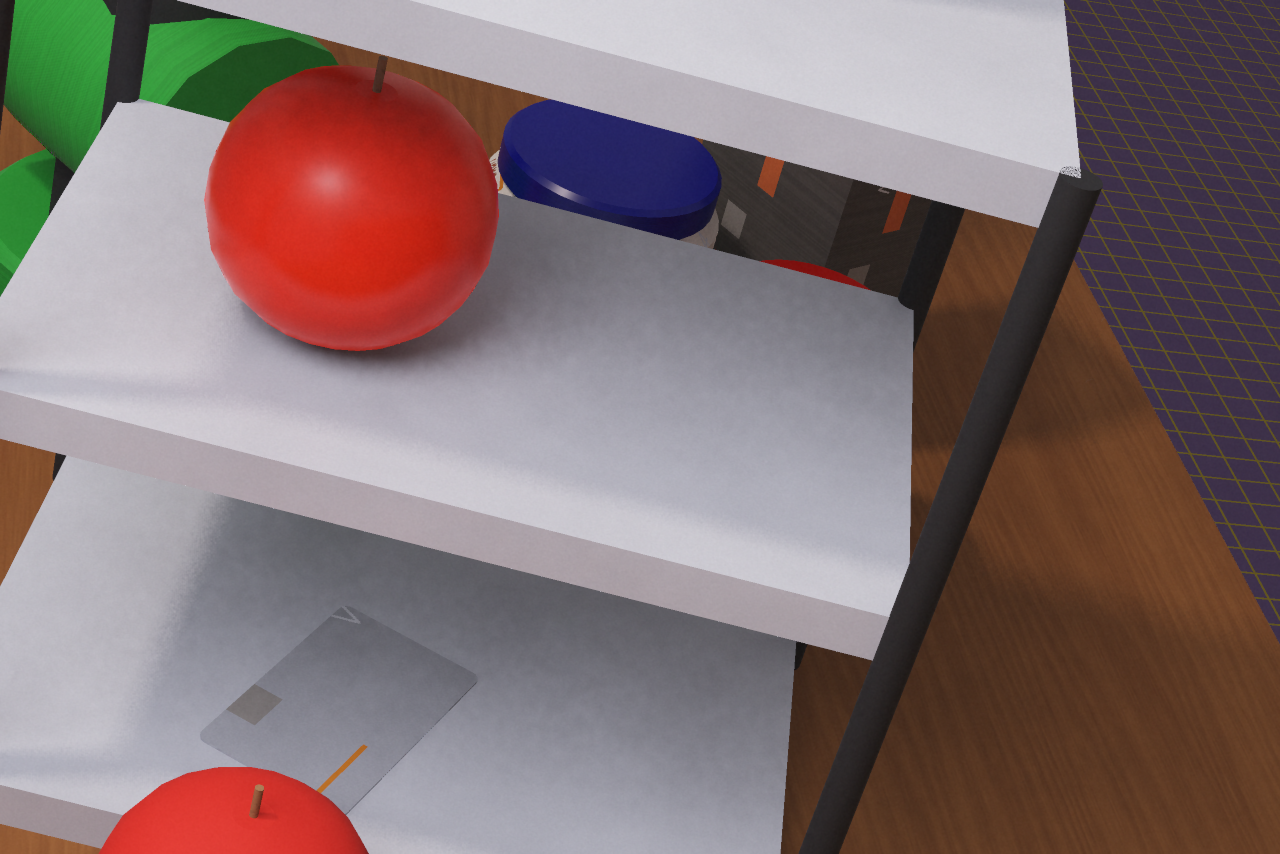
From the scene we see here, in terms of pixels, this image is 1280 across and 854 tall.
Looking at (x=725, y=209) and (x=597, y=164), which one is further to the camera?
(x=725, y=209)

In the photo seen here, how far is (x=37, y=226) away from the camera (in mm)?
964

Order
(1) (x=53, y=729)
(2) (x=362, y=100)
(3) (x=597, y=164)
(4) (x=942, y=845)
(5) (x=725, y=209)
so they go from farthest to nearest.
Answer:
(5) (x=725, y=209) > (3) (x=597, y=164) > (4) (x=942, y=845) > (1) (x=53, y=729) > (2) (x=362, y=100)

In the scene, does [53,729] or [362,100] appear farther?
[53,729]

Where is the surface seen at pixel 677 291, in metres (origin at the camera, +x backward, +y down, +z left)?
(-0.799, -0.042, -0.012)

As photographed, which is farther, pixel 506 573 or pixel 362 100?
pixel 506 573

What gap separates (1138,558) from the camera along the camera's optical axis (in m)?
1.02

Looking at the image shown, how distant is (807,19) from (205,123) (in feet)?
0.81

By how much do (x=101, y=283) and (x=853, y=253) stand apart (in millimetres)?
338

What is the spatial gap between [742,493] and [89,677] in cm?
22.5

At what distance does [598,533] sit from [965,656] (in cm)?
29.3

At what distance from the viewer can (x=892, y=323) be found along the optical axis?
2.674 ft

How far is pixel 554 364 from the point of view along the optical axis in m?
0.75

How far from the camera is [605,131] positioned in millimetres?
946

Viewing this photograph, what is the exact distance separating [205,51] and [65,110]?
6.3cm

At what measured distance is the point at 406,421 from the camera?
70.8cm

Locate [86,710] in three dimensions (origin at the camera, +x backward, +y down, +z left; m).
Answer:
(-0.788, 0.087, 0.171)

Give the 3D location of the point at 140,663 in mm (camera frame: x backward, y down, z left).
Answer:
(-811, 75, 159)

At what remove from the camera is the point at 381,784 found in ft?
2.60

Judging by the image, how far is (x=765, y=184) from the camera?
3.208 feet

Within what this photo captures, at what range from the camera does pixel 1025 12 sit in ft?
2.24

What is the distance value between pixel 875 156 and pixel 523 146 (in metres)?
0.33

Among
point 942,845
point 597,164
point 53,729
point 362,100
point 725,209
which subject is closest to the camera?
point 362,100
